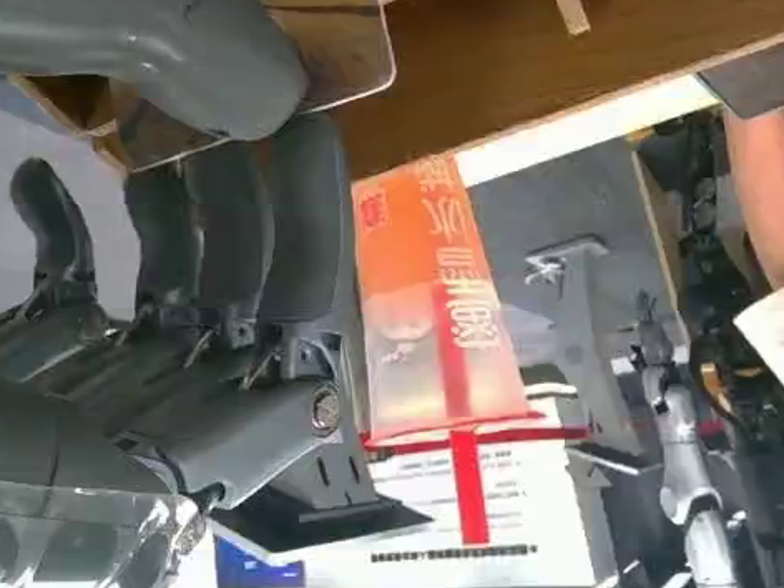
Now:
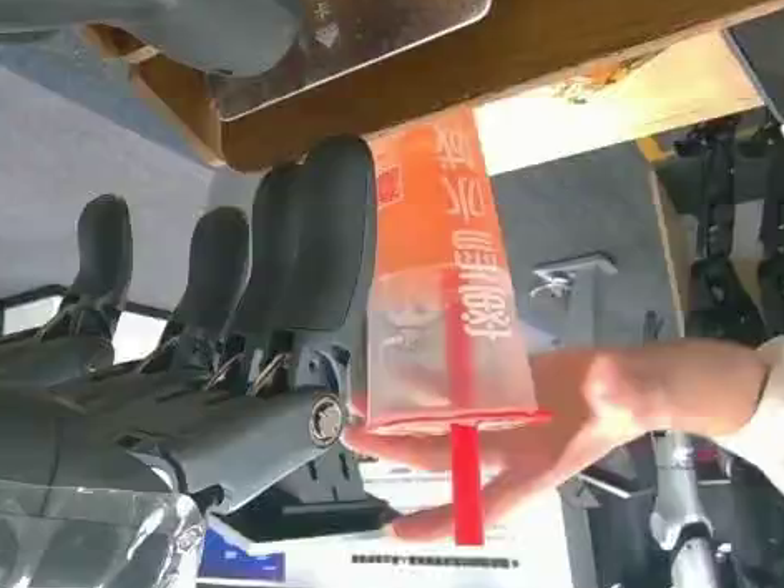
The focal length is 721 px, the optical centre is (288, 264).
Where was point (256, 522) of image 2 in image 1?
[273, 532]
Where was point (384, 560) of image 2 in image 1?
[403, 557]
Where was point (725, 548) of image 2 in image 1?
[739, 516]
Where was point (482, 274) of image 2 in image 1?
[467, 289]
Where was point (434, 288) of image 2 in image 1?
[423, 304]
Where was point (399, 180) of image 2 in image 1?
[383, 204]
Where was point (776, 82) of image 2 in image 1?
[728, 82]
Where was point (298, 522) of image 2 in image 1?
[314, 529]
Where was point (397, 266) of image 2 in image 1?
[387, 285]
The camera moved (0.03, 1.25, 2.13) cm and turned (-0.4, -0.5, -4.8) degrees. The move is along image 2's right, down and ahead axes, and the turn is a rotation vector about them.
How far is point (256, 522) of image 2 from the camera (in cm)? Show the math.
In image 1: (273, 532)
Lens distortion: small
Without the rotation = (273, 532) rotated by (0.4, 0.5, 4.8) degrees = (257, 524)
Disparity in y = 524 − 522 = 2 px, too small to triangulate
Depth by eye ≈ 110.3 cm
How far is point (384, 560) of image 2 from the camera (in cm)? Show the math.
In image 1: (403, 557)
Lens distortion: small
Without the rotation = (403, 557) rotated by (0.4, 0.5, 4.8) degrees = (384, 560)
Disparity in x = 384 − 384 = 0 px, too small to triangulate
Depth by eye ≈ 565.9 cm
